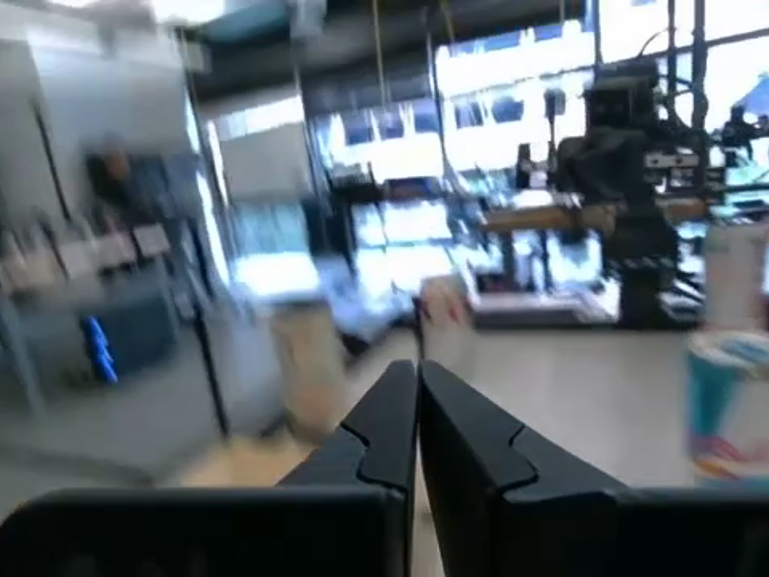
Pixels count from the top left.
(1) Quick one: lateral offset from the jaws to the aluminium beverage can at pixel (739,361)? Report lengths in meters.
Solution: Right: 0.196 meters
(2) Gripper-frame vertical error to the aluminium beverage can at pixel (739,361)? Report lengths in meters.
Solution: Down: 0.077 meters
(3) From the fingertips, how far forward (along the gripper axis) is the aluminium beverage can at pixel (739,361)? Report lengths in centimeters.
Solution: 15.9 centimeters
